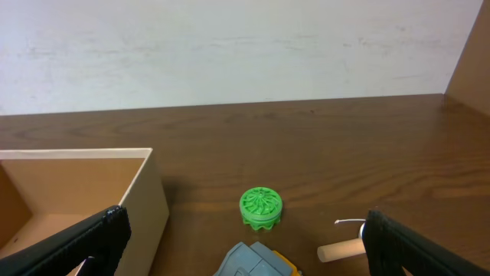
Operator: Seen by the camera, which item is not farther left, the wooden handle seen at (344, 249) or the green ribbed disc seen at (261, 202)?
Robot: The wooden handle.
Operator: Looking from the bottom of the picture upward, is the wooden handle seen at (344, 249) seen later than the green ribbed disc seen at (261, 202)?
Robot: No.
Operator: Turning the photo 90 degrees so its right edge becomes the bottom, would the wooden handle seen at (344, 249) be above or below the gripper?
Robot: Below.
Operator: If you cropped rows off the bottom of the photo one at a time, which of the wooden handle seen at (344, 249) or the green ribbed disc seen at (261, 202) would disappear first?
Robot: The wooden handle.
